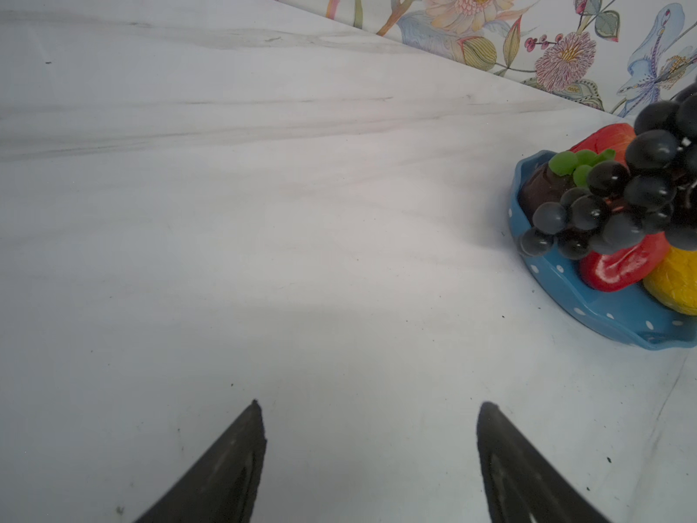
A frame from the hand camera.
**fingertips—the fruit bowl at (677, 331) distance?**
roughly 28.8 centimeters

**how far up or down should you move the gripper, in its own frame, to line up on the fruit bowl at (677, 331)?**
down 7.3 centimeters

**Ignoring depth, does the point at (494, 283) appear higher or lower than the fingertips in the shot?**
higher

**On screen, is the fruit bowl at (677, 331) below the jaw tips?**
no

